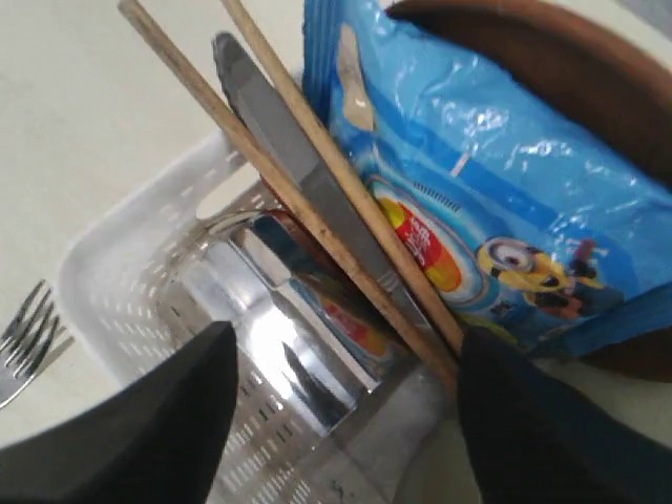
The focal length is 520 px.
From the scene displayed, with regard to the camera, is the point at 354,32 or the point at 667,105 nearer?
the point at 667,105

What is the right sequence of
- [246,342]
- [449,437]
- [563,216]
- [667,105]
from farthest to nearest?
[449,437]
[246,342]
[563,216]
[667,105]

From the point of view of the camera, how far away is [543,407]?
0.267ft

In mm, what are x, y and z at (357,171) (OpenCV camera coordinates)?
(8, -20, 178)

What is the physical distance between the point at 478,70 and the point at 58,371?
21.1 centimetres

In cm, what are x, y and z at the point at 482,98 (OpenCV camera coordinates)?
(3.7, -3.3, 12.9)

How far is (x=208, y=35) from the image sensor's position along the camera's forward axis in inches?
10.99

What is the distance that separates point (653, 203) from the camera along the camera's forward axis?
0.374 feet

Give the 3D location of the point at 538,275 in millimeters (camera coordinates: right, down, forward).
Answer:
(54, 12, 138)

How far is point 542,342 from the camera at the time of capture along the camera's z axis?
0.571 feet

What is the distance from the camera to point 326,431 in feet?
0.555

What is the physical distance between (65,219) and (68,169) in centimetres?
2.6

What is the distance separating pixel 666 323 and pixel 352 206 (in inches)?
3.74

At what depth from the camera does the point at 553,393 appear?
0.284 ft

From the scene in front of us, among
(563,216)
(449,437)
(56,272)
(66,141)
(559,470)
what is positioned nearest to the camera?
(559,470)

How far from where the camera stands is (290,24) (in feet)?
0.917

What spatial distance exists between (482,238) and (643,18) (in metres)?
0.220

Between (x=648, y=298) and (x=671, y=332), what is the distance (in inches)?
1.12

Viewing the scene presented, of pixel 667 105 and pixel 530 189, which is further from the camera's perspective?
pixel 530 189

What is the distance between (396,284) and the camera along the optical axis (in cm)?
18.1

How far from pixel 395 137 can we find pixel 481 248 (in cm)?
3.9

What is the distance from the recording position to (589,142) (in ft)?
0.397

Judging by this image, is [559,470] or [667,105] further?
[667,105]
